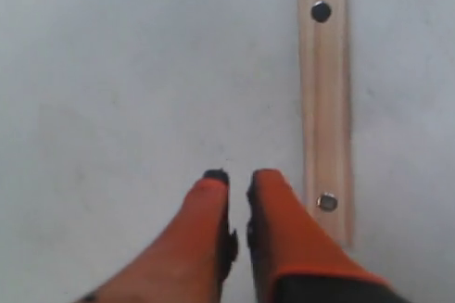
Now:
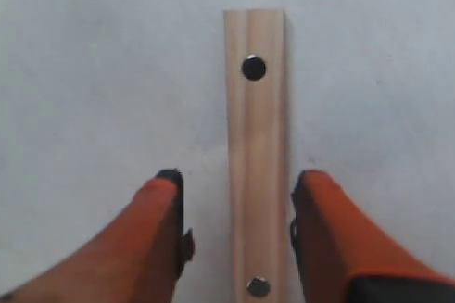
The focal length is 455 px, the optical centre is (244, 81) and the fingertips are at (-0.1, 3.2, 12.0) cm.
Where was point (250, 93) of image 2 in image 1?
[318, 33]
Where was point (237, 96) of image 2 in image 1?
[307, 36]
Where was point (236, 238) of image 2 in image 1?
[308, 161]
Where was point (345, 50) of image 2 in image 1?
out of view
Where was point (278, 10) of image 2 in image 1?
out of view
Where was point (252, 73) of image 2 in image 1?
[319, 16]
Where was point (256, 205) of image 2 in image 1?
[324, 132]
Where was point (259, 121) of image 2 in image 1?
[326, 57]
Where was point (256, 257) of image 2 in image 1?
[324, 176]
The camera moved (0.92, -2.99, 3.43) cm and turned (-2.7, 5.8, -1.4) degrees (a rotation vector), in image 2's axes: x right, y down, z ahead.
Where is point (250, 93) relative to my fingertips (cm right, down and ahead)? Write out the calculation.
Match in image 1: (318, 33)
Lens distortion: small
With the camera's turn undone = (318, 33) rotated by (2.7, -5.8, 1.4) degrees = (273, 13)
Shift in y = 13 - 93 = -80 px
Pixels from centre = 13 - 81 = -68 px
Depth = (focal length * move down - pixels from centre * move ahead) / shift = (455 * (-2.99) - (-68) * 3.43) / (-80) = (-1360.45 - (-233.24)) / (-80) = -1127.21 / (-80) = 14.1 cm
Right of the camera = (x - centre x) * depth / focal length = (250 - 244) * 14.1 / 455 = 0.2 cm
Down from the camera = (y - centre y) * depth / focal length = (93 - 81) * 14.1 / 455 = 0.4 cm
Offset = (right, down, depth) - fingertips = (0.2, 0.4, 14.1) - (-0.1, 3.2, 12.0) = (0.3, -2.8, 2.1) cm
Is that point where the fingertips would close? no
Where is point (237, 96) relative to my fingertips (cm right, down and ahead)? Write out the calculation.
Match in image 1: (307, 36)
Lens distortion: small
With the camera's turn undone = (307, 36) rotated by (2.7, -5.8, 1.4) degrees = (262, 16)
Shift in y = 16 - 96 = -80 px
Pixels from centre = 16 - 81 = -65 px
Depth = (focal length * move down - pixels from centre * move ahead) / shift = (455 * (-2.99) - (-65) * 3.43) / (-80) = (-1360.45 - (-222.95)) / (-80) = -1137.5 / (-80) = 14.2 cm
Right of the camera = (x - centre x) * depth / focal length = (237 - 244) * 14.2 / 455 = -0.2 cm
Down from the camera = (y - centre y) * depth / focal length = (96 - 81) * 14.2 / 455 = 0.5 cm
Offset = (right, down, depth) - fingertips = (-0.2, 0.5, 14.2) - (-0.1, 3.2, 12.0) = (-0.1, -2.7, 2.2) cm
Is that point where the fingertips would close? no
